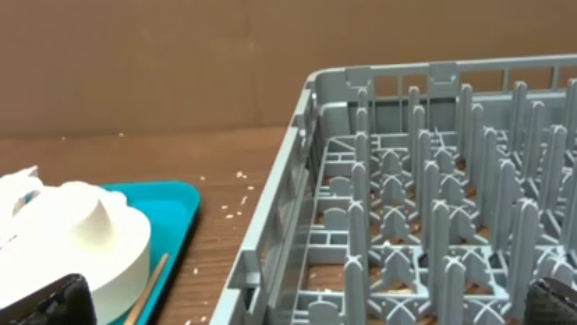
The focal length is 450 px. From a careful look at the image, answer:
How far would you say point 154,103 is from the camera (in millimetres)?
655

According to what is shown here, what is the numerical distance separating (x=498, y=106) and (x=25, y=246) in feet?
1.459

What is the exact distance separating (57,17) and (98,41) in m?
0.060

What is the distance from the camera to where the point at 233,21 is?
582mm

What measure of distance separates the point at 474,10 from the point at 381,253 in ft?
1.147

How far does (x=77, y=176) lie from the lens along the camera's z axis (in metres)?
0.585

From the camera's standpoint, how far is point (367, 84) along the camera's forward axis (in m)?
0.498

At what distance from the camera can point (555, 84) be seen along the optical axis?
459 mm

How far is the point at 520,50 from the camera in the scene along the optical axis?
551 millimetres

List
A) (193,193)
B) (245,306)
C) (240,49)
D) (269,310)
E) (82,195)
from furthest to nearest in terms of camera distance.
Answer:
(240,49), (193,193), (82,195), (269,310), (245,306)

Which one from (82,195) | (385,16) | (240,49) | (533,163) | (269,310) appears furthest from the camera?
(240,49)

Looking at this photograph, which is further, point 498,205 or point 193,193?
point 193,193

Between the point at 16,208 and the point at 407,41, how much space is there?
0.468 meters

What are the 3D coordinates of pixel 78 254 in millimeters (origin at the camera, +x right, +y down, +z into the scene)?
(-148, 65, 330)

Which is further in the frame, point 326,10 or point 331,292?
point 326,10

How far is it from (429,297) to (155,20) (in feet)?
1.590

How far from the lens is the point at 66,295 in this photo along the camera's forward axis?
89 mm

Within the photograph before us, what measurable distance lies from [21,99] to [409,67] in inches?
22.36

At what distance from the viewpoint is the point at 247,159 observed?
22.43 inches

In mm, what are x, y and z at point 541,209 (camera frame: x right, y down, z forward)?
(217, 41, 381)

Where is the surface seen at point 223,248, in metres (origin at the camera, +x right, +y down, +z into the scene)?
(-0.058, 0.078, 0.421)

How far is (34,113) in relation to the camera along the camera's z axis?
0.692 m

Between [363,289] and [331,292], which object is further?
[331,292]
